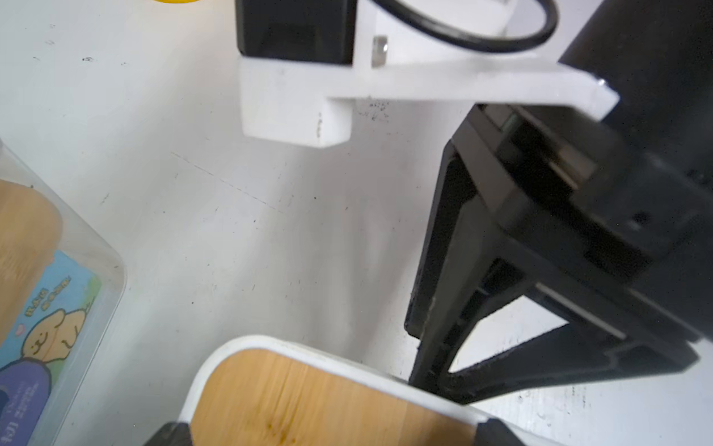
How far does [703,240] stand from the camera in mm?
76

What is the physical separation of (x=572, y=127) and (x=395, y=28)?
0.044m

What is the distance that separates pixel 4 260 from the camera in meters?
0.136

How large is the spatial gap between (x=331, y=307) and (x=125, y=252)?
12.8 centimetres

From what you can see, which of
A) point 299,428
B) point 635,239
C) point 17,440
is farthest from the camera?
point 17,440

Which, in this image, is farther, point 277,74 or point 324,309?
point 324,309

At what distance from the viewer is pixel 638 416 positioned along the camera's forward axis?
0.211 m

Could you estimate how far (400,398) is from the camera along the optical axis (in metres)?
0.102

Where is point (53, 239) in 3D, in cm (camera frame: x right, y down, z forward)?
(-13.1, 0.7, 15.7)

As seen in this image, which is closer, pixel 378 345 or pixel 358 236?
pixel 378 345

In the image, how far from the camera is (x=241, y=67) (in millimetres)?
92

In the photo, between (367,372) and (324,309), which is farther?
(324,309)

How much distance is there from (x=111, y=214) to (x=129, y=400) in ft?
0.350

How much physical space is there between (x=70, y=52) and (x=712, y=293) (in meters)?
0.387

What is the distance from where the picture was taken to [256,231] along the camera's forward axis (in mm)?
235

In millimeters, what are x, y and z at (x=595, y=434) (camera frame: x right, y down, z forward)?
(123, 102, 205)

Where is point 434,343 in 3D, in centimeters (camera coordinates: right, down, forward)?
(2.5, 3.6, 12.5)

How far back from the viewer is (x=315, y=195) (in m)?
0.249

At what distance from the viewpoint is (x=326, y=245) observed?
23.4 cm

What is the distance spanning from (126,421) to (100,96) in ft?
0.697

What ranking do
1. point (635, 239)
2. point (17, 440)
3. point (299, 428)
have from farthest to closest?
1. point (17, 440)
2. point (299, 428)
3. point (635, 239)

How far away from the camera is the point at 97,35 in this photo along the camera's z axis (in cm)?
29.7
